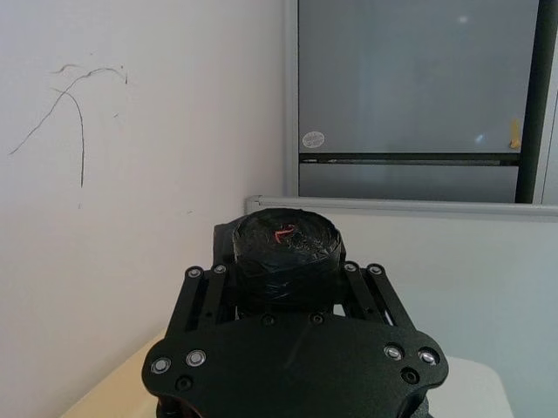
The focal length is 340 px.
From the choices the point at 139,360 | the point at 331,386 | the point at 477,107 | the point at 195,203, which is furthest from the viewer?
the point at 477,107

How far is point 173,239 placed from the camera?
56.3 cm

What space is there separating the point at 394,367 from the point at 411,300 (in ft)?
2.302

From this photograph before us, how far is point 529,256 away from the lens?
26.47 inches

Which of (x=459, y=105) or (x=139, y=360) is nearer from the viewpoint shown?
(x=139, y=360)

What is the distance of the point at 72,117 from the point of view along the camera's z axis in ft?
1.249

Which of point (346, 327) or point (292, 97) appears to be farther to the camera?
point (292, 97)

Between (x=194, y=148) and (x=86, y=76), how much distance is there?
22.7 cm

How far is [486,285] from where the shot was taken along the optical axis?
0.700 meters

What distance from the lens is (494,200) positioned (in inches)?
37.12

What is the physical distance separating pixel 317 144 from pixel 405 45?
0.359m

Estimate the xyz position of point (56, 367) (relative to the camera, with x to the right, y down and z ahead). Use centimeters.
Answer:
(-25.0, 18.4, 38.0)

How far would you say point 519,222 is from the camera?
0.670 meters

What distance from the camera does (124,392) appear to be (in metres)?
0.413

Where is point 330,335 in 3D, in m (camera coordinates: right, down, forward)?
(0.017, 0.044, 0.114)

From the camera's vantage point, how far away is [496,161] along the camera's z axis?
0.926 m

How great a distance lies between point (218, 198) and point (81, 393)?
38.4 cm

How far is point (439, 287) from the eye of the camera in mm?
723

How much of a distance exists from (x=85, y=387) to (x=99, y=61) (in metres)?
0.398

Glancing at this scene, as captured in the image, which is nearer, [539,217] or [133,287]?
[133,287]

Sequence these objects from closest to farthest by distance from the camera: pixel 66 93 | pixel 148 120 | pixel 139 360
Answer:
pixel 66 93 → pixel 139 360 → pixel 148 120

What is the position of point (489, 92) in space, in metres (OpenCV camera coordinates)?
(0.554, -0.295, 0.901)

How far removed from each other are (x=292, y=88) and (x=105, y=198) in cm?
71.1
